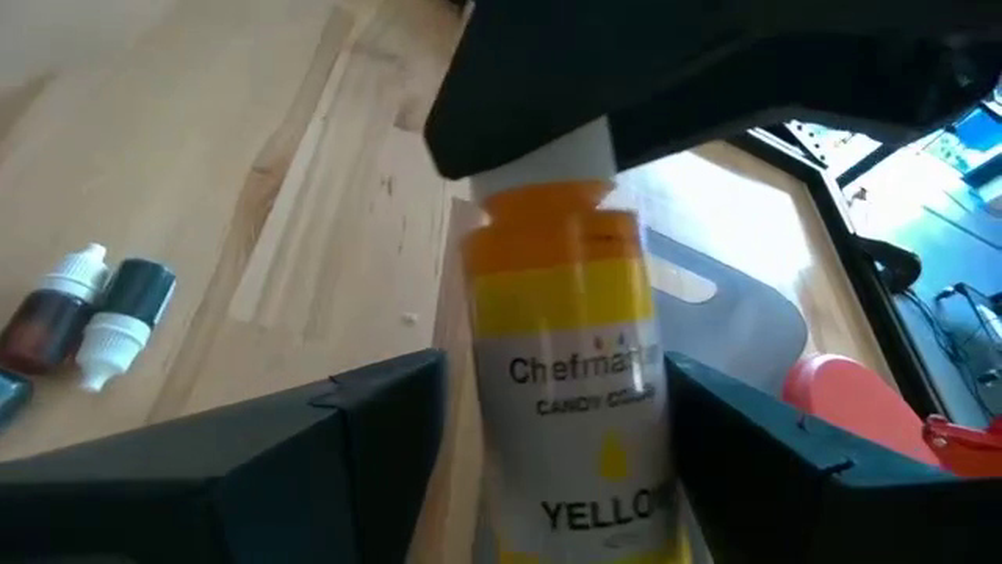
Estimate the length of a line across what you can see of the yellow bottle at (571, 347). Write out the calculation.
Actual size ≈ 3.2 cm
Edges: (475, 357), (657, 339)
Apparent size = √((657 − 475)² + (357 − 339)²) = 183 px
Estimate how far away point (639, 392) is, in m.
0.084
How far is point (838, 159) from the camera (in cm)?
302.2
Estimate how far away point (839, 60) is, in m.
0.091
